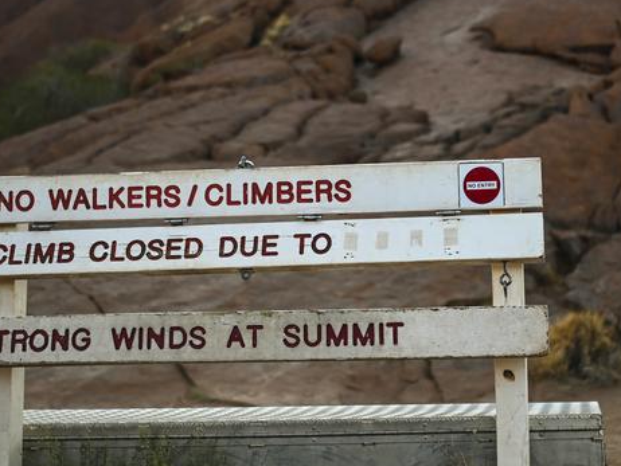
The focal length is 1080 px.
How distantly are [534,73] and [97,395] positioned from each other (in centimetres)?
1336

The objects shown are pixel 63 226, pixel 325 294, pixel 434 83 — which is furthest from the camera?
pixel 434 83

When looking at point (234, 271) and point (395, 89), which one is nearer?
point (234, 271)

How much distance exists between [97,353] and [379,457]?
174 centimetres

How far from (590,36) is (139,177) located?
19.9m

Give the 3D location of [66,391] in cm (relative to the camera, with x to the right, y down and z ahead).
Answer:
(-324, 211, 1425)

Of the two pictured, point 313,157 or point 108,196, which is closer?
point 108,196

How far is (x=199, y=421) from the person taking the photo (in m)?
6.55

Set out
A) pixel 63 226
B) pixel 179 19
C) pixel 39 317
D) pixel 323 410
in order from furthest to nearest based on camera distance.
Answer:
pixel 179 19, pixel 63 226, pixel 323 410, pixel 39 317

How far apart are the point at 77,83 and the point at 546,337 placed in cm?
2708

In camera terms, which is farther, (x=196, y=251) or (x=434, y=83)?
(x=434, y=83)

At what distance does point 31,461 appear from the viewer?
6419mm

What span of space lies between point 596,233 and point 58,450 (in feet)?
42.5

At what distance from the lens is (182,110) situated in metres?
22.6

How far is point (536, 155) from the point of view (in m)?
18.5

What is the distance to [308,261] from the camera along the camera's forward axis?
6257 mm

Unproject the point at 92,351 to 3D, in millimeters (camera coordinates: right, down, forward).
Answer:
(-1262, 683, 6198)

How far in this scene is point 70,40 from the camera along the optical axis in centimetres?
4668

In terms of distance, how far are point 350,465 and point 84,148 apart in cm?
1584

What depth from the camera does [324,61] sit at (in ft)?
81.3

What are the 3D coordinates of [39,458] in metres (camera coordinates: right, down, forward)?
(-1.62, 1.35, 6.42)

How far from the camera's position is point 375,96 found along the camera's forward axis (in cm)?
2375

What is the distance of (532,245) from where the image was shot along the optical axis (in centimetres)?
605
